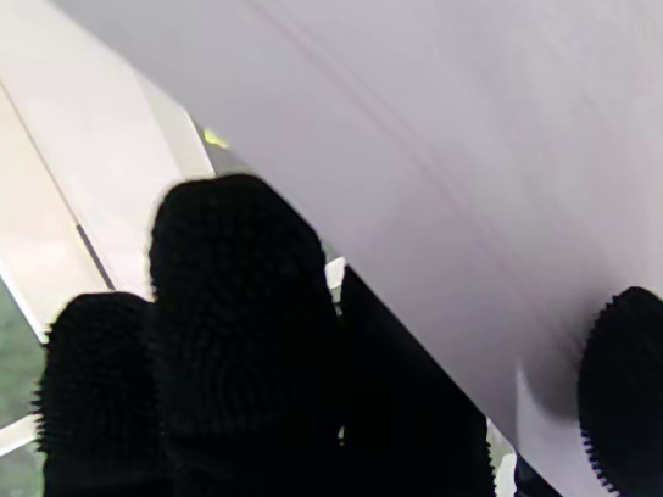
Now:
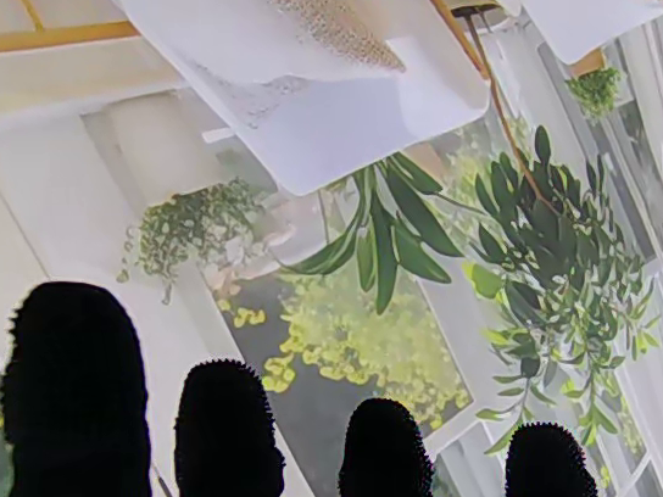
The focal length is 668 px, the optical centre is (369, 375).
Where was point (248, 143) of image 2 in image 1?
out of view
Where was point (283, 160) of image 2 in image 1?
out of view
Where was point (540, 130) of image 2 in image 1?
out of view
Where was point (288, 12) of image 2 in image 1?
out of view
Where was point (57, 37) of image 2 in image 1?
out of view
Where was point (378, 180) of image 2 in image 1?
out of view
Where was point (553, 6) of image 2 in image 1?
out of view
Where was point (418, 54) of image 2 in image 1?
out of view
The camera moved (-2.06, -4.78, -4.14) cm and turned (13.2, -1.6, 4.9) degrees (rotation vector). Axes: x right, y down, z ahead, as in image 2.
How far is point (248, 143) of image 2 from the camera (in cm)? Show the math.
In image 1: out of view, so can't triangulate
Depth by eye ≈ 48.8 cm
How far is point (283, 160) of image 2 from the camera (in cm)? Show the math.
In image 1: out of view, so can't triangulate
Depth by eye ≈ 50.5 cm
